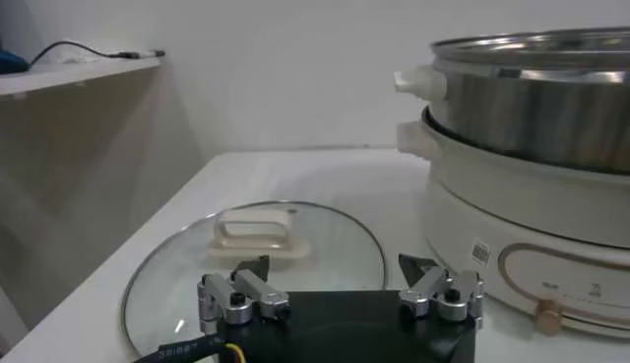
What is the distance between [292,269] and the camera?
36.3 cm

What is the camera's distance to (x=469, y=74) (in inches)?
9.94

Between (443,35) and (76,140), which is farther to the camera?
(76,140)

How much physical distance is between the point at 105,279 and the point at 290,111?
448 millimetres

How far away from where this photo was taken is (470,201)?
28.9 centimetres

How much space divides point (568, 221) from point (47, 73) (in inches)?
24.22

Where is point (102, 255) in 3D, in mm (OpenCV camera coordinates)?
(-613, 202, 911)

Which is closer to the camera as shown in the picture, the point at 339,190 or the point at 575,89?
the point at 575,89

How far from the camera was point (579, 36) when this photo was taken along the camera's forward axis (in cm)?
37.8

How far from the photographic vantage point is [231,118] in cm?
70.2

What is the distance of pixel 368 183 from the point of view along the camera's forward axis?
1.781ft

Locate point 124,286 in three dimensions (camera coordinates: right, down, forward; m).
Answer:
(-0.216, 0.113, 0.358)

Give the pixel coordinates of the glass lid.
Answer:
(330, 255)

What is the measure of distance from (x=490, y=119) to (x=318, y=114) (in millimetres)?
462

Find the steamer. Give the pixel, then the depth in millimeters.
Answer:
(532, 149), 225 millimeters

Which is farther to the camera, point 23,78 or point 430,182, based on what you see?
point 23,78

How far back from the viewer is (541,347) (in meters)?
0.258

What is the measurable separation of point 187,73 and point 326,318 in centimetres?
65.7

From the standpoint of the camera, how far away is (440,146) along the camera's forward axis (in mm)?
303
